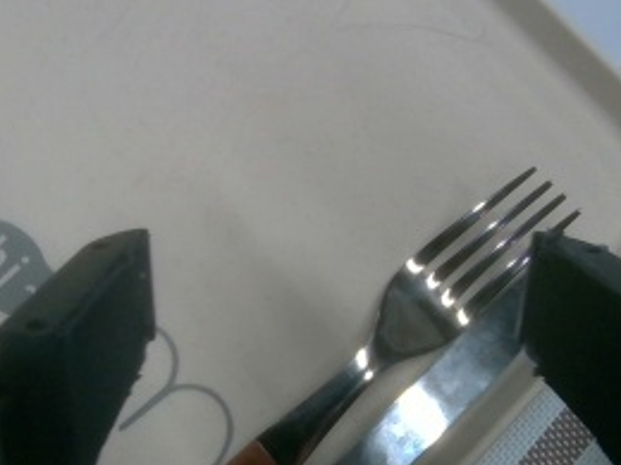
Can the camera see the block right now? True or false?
false

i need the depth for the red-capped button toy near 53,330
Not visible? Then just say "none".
none

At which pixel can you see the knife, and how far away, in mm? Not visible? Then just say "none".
428,404, 146 mm

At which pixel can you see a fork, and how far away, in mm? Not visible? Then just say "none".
452,284, 157 mm

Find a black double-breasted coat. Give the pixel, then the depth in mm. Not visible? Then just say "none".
none

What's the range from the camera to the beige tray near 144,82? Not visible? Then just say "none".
about 155 mm

